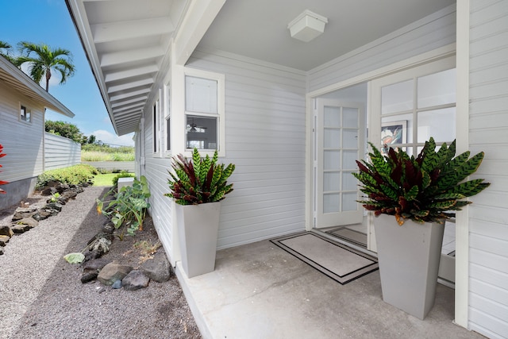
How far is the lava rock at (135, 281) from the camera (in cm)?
260.5
